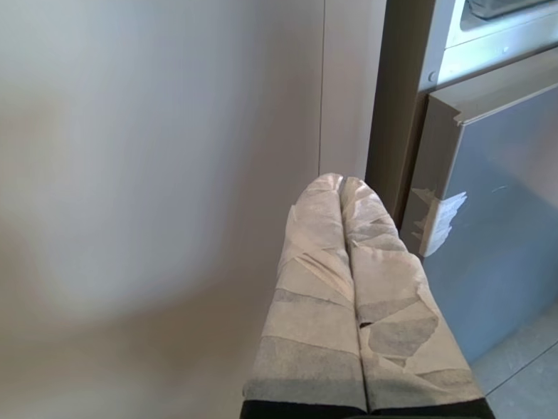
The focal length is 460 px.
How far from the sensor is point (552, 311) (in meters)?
1.17

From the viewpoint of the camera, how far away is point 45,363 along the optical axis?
0.44 meters

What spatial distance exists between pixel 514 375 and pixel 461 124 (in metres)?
0.86

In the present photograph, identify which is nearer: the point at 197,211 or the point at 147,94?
the point at 147,94

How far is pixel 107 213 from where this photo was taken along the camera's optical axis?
1.220 ft

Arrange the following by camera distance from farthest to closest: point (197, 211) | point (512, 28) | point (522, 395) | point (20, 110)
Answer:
point (522, 395), point (512, 28), point (197, 211), point (20, 110)

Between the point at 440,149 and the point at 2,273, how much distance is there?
0.39 meters

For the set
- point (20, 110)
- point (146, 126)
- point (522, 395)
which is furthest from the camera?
point (522, 395)

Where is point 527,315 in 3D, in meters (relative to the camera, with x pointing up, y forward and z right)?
(-0.245, 1.063, 0.578)

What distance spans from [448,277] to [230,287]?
307 millimetres

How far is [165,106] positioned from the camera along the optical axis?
0.34 m

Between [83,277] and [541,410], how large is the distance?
3.349 feet

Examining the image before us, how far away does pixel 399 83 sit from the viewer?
46.5 cm

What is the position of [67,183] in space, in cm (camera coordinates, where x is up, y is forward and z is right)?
(1.9, 33.8, -14.9)

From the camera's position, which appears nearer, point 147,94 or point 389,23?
point 147,94

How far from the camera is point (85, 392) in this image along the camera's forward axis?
498mm

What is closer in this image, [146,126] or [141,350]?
[146,126]

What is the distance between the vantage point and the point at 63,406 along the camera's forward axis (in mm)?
492

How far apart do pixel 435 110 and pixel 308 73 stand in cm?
13.9

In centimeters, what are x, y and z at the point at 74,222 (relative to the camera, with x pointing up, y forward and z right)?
(-1.0, 36.1, -15.5)

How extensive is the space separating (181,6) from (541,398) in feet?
3.62

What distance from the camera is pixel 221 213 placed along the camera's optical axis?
440mm

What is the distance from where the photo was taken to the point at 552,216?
718 millimetres
